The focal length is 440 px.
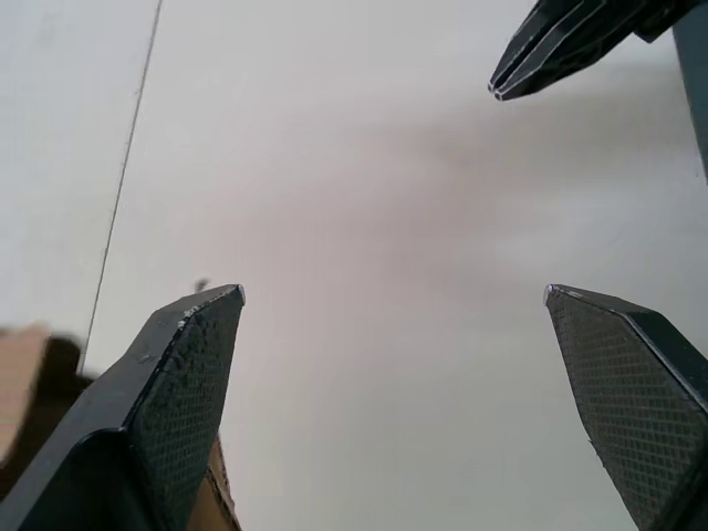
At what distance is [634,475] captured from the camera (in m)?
0.070

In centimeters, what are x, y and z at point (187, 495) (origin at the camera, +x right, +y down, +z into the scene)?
(-2.7, 3.7, 6.9)

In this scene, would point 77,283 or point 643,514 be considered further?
point 77,283

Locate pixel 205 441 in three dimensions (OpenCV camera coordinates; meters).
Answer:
(-0.026, 0.032, 0.076)

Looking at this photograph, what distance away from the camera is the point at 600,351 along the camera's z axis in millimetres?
81

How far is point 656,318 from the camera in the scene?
73 mm

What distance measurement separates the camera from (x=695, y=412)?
0.190 feet

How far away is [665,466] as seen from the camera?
63 mm

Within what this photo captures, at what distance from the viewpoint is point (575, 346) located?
9.1 cm

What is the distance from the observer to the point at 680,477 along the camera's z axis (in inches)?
2.38

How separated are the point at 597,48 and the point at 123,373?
6.80 inches

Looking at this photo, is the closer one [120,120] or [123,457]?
[123,457]

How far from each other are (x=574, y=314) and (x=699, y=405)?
0.034 metres

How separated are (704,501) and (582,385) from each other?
0.030m

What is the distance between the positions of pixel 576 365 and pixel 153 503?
0.269 feet

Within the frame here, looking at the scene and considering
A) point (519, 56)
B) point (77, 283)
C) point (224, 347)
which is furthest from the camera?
point (77, 283)

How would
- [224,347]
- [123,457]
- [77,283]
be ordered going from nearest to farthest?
[123,457]
[224,347]
[77,283]

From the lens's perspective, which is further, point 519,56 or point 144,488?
point 519,56

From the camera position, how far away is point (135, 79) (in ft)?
1.121

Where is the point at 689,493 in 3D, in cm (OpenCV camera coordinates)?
(4.7, 3.2, 6.0)

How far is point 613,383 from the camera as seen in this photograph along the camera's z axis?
0.076 meters

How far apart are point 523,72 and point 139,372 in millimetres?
153
